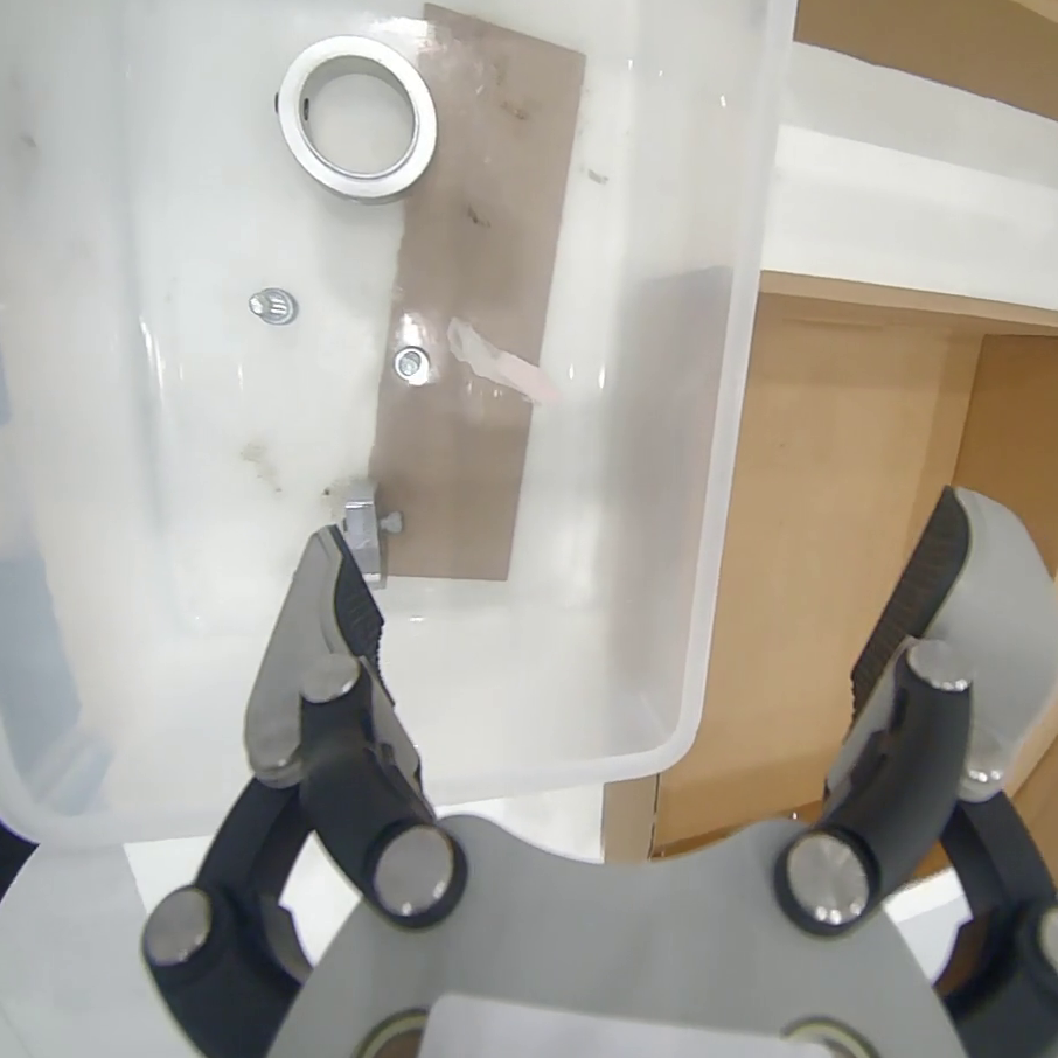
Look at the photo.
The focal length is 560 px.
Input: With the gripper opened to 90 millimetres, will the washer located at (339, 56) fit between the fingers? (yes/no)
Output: yes
